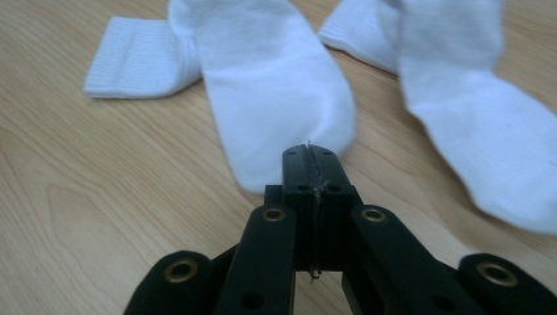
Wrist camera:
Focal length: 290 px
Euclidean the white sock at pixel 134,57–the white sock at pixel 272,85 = 10.0 centimeters
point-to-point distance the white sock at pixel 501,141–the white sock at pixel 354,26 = 11.3 centimeters
